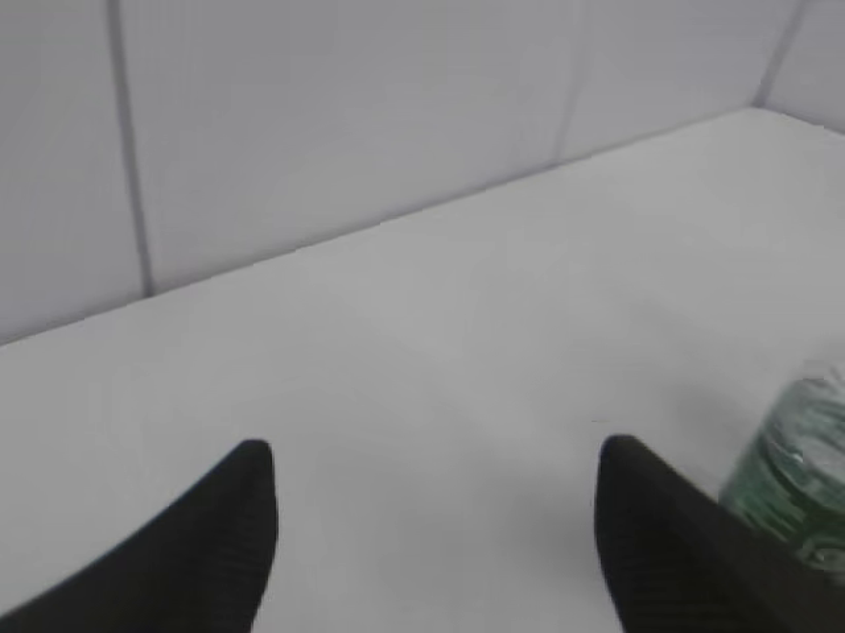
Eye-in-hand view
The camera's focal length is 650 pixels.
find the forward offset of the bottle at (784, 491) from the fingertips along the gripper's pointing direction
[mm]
102
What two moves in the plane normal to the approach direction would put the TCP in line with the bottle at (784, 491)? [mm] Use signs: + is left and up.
(-131, -79)
